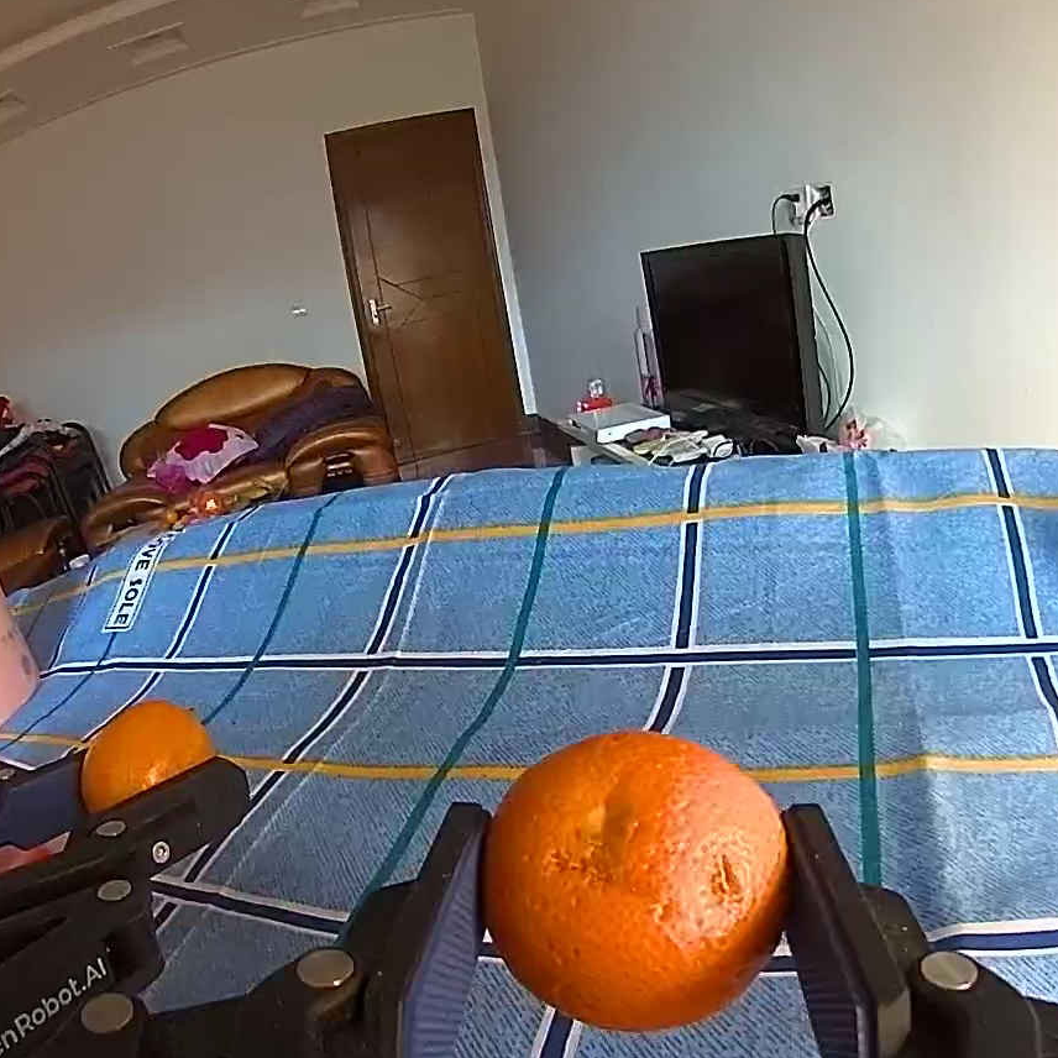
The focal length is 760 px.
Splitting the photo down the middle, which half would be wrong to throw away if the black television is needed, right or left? Right.
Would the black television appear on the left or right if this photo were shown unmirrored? Right.
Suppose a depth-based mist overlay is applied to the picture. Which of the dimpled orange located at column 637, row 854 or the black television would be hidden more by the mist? The black television.
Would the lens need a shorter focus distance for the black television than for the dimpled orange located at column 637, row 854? No.
